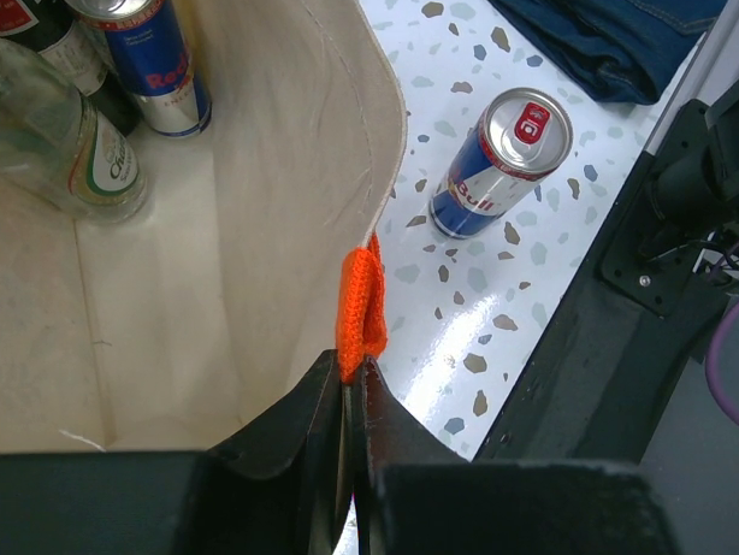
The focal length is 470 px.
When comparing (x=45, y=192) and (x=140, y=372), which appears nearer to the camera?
(x=45, y=192)

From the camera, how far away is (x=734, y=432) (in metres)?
0.372

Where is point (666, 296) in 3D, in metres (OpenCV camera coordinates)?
(0.244, 0.016, 0.379)

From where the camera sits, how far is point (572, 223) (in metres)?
0.396

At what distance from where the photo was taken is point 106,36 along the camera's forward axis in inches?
10.08

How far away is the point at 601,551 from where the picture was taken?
0.096ft

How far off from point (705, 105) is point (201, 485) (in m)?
0.533

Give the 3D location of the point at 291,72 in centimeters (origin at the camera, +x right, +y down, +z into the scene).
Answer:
(-3.8, -10.1, 23.3)

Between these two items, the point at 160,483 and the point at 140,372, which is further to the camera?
the point at 140,372

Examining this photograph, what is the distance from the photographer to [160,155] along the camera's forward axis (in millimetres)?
366

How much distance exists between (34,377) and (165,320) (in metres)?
0.089

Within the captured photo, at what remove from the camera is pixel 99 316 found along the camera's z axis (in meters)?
0.338

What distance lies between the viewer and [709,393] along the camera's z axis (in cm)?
37.5

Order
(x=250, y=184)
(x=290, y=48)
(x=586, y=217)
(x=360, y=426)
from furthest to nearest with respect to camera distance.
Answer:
1. (x=586, y=217)
2. (x=250, y=184)
3. (x=290, y=48)
4. (x=360, y=426)

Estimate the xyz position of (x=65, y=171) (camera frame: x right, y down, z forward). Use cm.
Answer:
(-17.3, -6.0, 26.7)

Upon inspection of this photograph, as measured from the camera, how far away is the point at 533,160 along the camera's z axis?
0.256 m

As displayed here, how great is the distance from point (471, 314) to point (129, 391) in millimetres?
259

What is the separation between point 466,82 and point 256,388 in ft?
1.016

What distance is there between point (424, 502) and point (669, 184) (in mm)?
425

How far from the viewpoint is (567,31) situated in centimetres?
41.2

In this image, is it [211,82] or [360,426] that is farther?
[211,82]

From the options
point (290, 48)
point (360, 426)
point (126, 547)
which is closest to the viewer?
point (126, 547)

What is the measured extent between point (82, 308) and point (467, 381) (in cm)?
28.6
